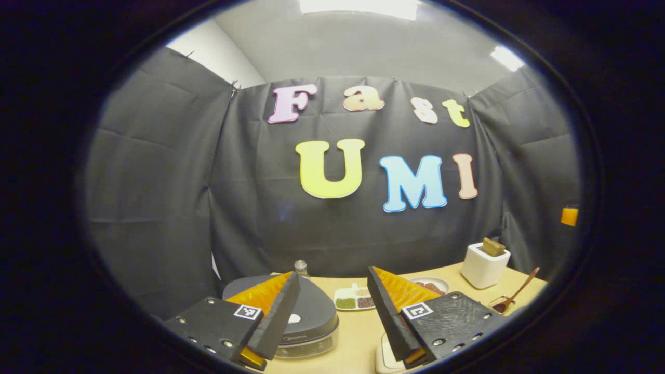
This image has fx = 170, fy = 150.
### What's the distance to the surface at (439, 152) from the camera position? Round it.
83 cm

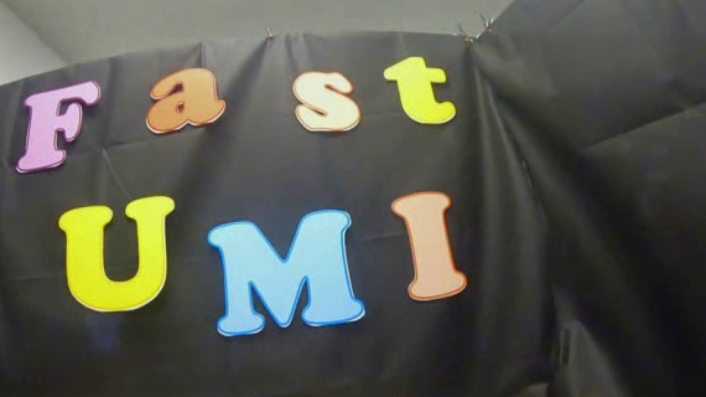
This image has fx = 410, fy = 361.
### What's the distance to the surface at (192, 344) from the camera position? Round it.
87 cm

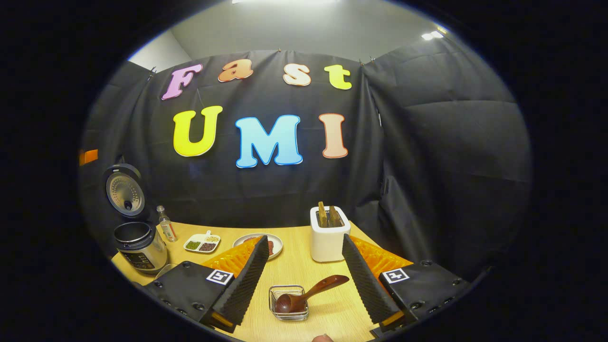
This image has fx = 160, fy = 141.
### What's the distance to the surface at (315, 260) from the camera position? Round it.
44 cm

